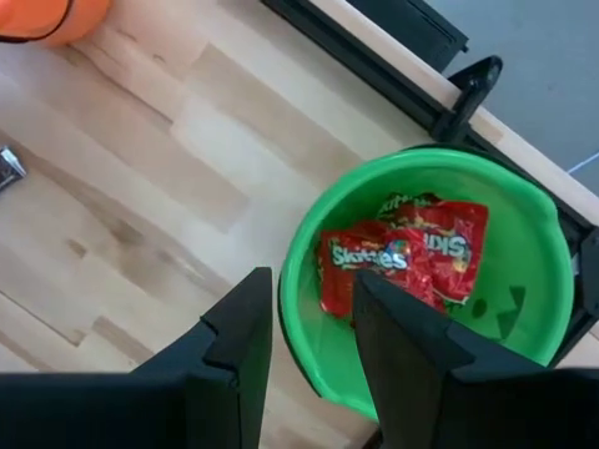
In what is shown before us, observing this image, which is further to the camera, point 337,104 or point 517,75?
point 517,75

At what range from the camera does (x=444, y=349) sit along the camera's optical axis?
0.065m

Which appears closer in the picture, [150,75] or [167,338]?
[150,75]

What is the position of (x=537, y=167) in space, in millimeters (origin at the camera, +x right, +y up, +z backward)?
(206, 49, -359)

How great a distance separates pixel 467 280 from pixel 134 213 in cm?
28.7

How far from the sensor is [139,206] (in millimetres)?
370

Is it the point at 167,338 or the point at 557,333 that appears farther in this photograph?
the point at 167,338

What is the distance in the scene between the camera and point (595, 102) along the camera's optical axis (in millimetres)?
1160

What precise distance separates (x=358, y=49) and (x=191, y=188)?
7.40 inches

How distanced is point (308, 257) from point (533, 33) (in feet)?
3.930

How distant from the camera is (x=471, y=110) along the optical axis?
12.73 inches

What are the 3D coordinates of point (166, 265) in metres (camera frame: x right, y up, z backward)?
(-0.125, -0.038, -0.378)

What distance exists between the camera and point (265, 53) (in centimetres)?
35.3

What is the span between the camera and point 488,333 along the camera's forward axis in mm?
289

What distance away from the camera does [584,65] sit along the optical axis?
3.773ft

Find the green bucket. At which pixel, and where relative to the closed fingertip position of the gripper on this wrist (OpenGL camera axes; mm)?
[535,312], offset (141, -37, -149)

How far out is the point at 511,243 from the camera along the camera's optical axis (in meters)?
0.271

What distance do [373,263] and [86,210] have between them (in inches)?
10.55
